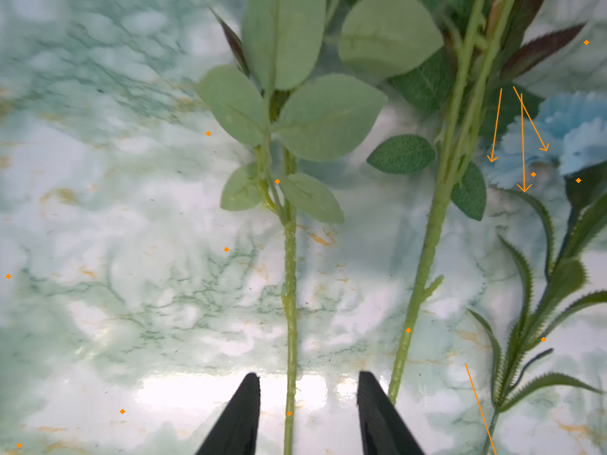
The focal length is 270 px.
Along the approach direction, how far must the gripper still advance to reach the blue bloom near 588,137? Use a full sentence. For the fingertips to be even with the blue bloom near 588,137, the arm must advance 4.5 centimetres.
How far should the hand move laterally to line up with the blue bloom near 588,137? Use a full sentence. Relative to the jaws, the side-to-side position of the blue bloom near 588,137 is 10.8 centimetres to the right.
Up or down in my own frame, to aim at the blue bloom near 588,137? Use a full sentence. Pointing the TCP at the blue bloom near 588,137 means moving it in the image up.
